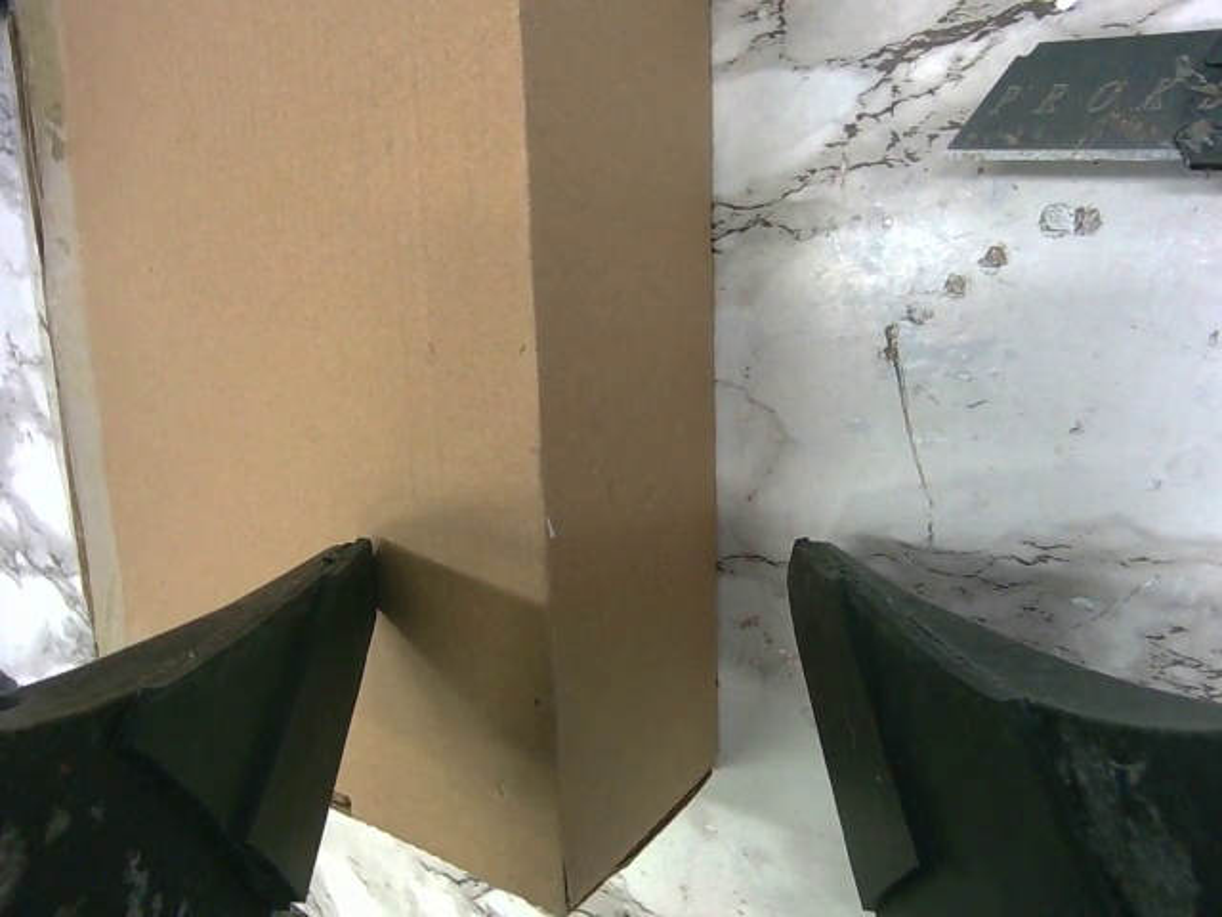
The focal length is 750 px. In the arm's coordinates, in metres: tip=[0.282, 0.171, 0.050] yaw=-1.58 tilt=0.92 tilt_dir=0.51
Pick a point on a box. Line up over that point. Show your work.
Box: pixel (379, 262)
Going straight down, the gripper lands at: (587, 562)
Gap right in the picture ≈ -0.026 m
Gap up in the picture ≈ 0.058 m
Picture right, in the arm's axes = (cos(yaw), sin(yaw)) = (cos(-1.58), sin(-1.58)) = (-0.009, -1.000)
Picture up, in the arm's axes = (-sin(yaw), cos(yaw)) = (1.000, -0.009)
Move = gap right × picture right + gap up × picture up = -0.026 × (-0.009, -1.000) + 0.058 × (1.000, -0.009) = (0.058, 0.025) m
Goal = tip + move = (0.282, 0.171) + (0.058, 0.025) = (0.340, 0.196) m
Distance to move = √(0.058² + 0.025²) = 0.063 m
Lined up before moving (within 0.02 m)? 0.063 ≥ 0.02, so no
